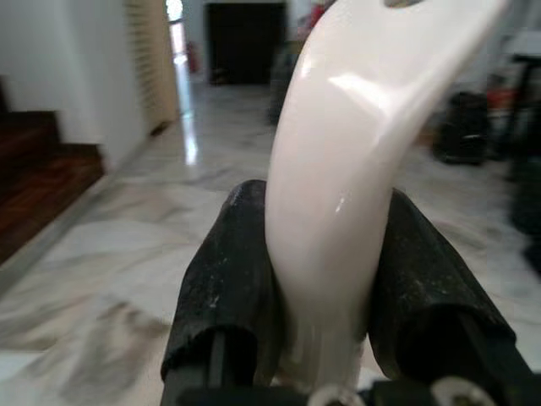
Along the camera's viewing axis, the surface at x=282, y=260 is 2.4 inches out.
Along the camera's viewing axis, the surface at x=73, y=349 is 36.5 inches out.
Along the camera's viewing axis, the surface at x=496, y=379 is 3.0 inches out.
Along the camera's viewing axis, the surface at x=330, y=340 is 2.6 inches out.
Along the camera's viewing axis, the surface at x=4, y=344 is 37.0 inches out.
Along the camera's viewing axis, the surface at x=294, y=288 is 2.4 inches out.
